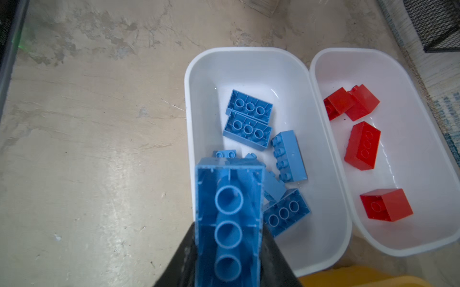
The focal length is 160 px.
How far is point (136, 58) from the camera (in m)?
0.263
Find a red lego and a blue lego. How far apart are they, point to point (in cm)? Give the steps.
Red lego: pixel (385, 203), depth ~ 21.2 cm
Blue lego: pixel (290, 162), depth ~ 21.2 cm
Offset in the image plane ~ 13.6 cm
Depth offset = 21.2 - 21.2 = 0.0 cm
Distance = sqrt(offset in the image plane**2 + depth offset**2) = sqrt(13.6**2 + 0.0**2) = 13.6 cm
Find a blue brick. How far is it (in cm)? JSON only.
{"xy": [285, 212], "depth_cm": 20.5}
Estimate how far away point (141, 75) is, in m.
0.256
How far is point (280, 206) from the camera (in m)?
0.206
